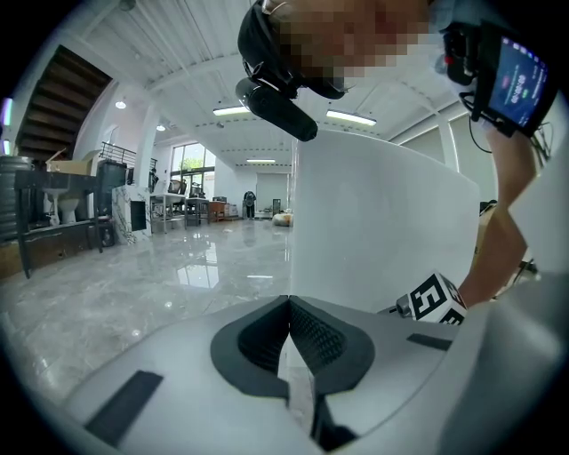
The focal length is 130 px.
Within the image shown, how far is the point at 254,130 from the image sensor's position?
344.4 centimetres

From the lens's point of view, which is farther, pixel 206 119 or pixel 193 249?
pixel 206 119

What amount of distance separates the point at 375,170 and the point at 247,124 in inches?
161.99

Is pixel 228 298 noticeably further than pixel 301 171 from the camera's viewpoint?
Yes

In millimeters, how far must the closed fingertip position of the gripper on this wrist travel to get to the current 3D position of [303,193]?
166

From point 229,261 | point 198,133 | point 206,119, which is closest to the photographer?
point 229,261

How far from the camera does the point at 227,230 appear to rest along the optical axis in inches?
109.18

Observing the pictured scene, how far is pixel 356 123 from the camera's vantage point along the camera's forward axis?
9.186ft

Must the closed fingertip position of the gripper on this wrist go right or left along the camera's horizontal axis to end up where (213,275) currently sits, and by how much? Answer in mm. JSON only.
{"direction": "left", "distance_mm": 512}

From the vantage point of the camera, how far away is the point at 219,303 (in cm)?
56.1

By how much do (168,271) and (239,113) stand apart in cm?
376.3

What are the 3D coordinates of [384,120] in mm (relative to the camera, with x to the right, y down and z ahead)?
(2467, -2751, 2386)

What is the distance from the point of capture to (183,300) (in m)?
0.511

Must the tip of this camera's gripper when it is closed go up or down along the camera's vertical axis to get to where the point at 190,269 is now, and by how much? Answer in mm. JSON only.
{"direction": "down", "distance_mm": 257}

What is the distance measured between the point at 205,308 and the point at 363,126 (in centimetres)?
470.1

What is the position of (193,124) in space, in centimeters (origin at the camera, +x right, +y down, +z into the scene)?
(-265.9, -296.7, 278.5)

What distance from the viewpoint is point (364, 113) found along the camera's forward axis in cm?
234.8

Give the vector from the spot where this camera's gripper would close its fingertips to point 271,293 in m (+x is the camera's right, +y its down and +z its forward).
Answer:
(-0.092, 0.303, 0.582)

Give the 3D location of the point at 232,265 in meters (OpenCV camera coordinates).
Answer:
(-0.450, 0.302, 1.046)

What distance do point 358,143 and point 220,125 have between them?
12.586ft

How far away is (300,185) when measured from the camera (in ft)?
0.739

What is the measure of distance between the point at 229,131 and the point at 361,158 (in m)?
4.672

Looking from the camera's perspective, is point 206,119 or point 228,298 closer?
point 228,298

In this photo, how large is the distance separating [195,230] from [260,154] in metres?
3.906

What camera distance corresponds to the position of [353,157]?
210mm

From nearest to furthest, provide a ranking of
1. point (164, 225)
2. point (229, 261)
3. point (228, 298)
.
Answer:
point (228, 298), point (229, 261), point (164, 225)

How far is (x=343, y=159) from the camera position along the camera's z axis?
0.695ft
